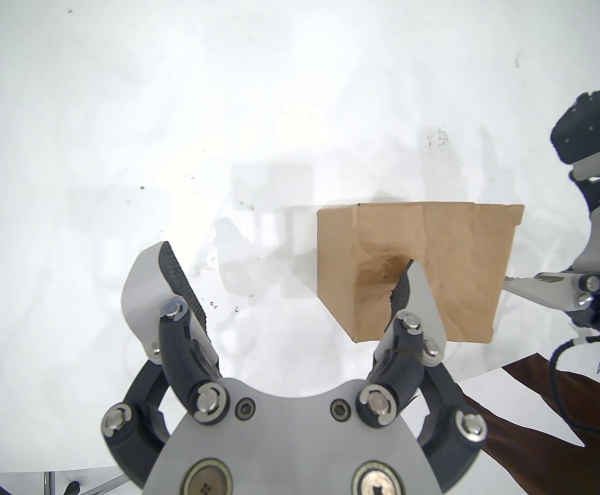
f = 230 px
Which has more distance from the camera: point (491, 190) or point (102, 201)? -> point (491, 190)
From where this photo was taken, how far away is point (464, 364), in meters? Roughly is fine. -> 0.26
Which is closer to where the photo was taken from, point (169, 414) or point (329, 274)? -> point (329, 274)
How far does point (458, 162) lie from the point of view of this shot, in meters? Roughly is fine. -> 0.22
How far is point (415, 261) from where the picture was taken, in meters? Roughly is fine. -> 0.12
